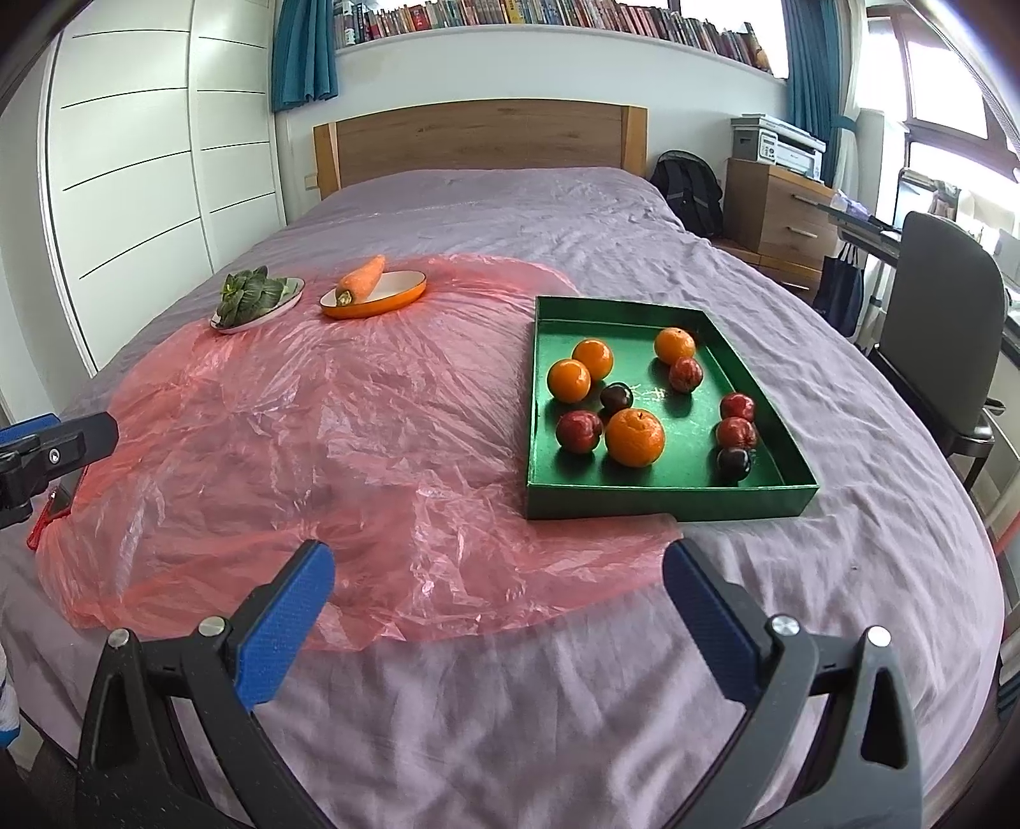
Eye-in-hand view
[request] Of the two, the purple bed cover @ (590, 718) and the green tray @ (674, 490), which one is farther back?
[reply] The green tray is more distant.
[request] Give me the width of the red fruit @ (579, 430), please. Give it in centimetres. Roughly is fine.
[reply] It's about 3 cm across.
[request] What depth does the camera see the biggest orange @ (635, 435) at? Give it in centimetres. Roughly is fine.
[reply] Close to 27 cm.
